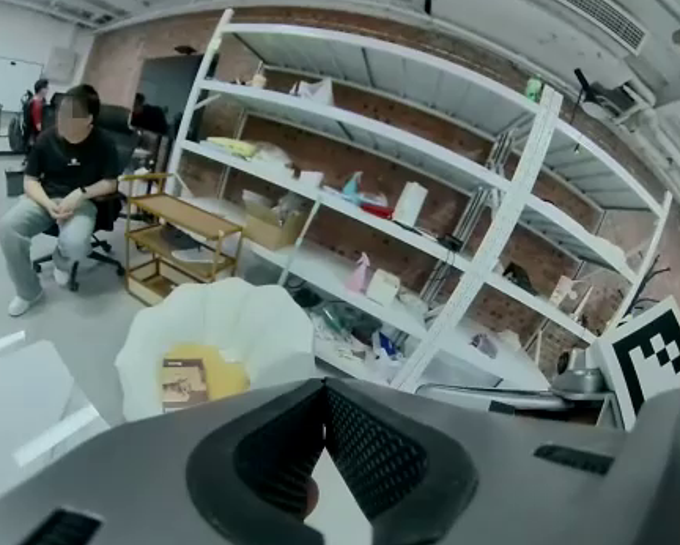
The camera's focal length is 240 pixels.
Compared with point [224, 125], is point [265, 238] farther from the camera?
No.
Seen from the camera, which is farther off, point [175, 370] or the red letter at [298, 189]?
I can't tell, because I don't see any red letter.
